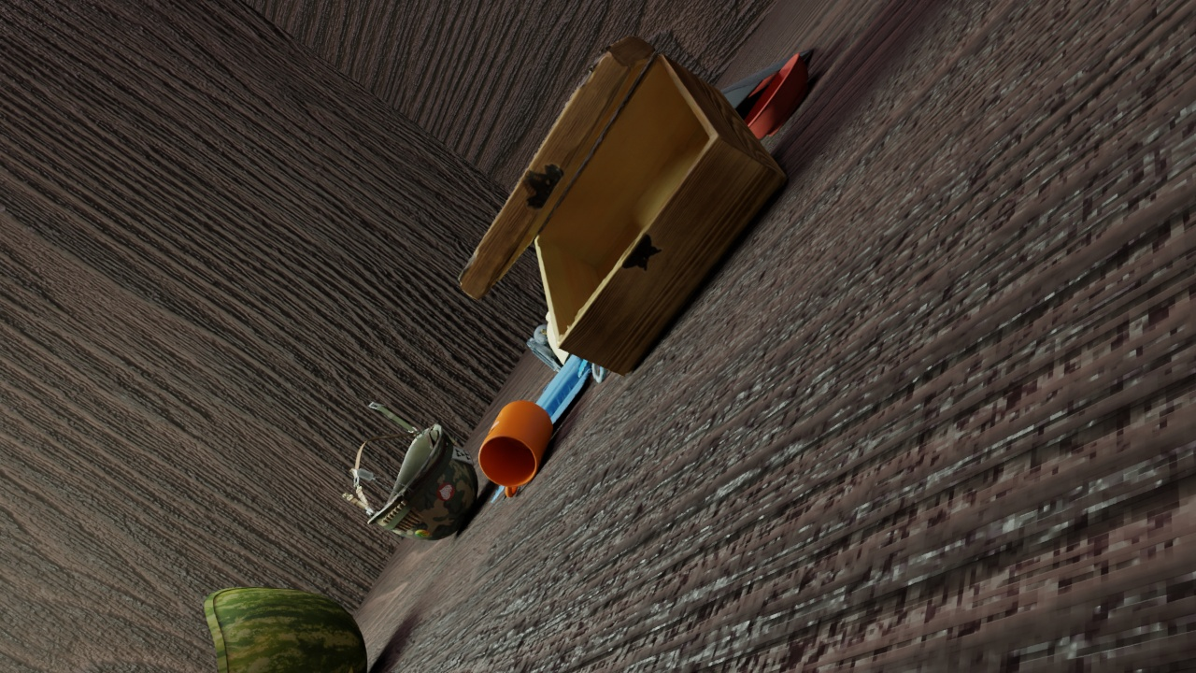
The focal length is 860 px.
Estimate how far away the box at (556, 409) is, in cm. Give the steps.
Endpoints: (591, 364), (490, 500)
True size: about 25.0 cm
Size in pixels = sqrt((591 - 490)^2 + (500 - 364)^2) = 169 px
Depth = focal length * true size / size in pixels = 860 * 25.0 / 169 = 127.2 cm
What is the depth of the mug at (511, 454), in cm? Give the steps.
Endpoints: (538, 404), (496, 483)
True size: about 11.8 cm
Size in pixels = sqrt((538 - 496)^2 + (483 - 404)^2) = 89 px
Depth = focal length * true size / size in pixels = 860 * 11.8 / 89 = 114.0 cm
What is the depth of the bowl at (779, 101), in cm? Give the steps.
Endpoints: (806, 64), (750, 130)
True size: about 10.9 cm
Size in pixels = sqrt((806 - 750)^2 + (130 - 64)^2) = 87 px
Depth = focal length * true size / size in pixels = 860 * 10.9 / 87 = 107.7 cm
